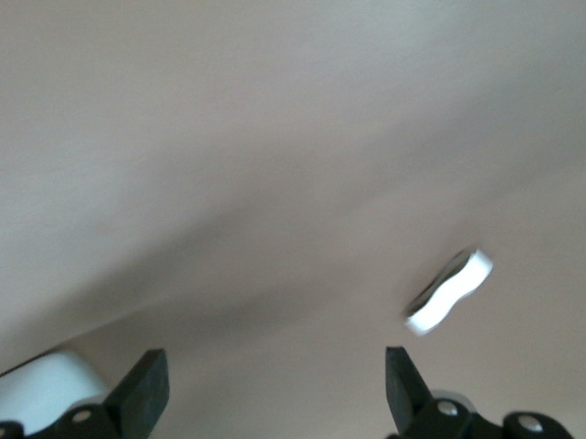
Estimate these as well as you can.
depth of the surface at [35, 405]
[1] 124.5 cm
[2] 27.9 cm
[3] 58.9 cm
2
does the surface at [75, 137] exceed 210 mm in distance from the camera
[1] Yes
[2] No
1
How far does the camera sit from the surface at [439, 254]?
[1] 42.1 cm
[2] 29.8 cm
2
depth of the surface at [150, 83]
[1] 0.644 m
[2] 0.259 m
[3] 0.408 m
2
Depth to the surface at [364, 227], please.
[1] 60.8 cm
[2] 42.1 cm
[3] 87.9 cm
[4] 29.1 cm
4
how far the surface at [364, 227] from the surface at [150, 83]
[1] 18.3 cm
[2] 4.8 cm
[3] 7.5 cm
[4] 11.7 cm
1
